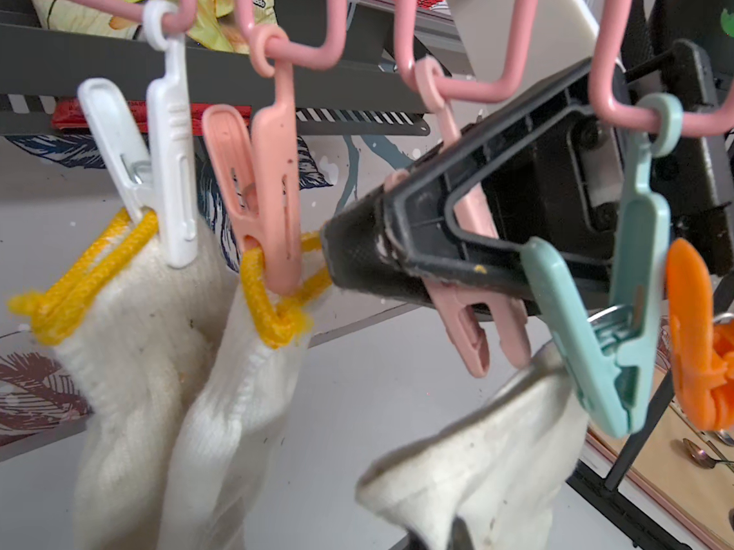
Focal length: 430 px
(1) Okay, pixel (124,129) versus pixel (47,90): which one's closer to the camera?
Solution: pixel (124,129)
(2) Which is nearest the camera out of pixel (455,541) and pixel (33,460)?
Solution: pixel (455,541)
(3) Need depth of pixel (67,216) from the camera.
Solution: about 18.4 in
(4) In terms of distance from the camera, by what margin does pixel (663,501) exceed pixel (588,331)?
Solution: about 15.1 in
(5) Q: distance between pixel (124,129) and pixel (33,460)?
Solution: about 17.9 in
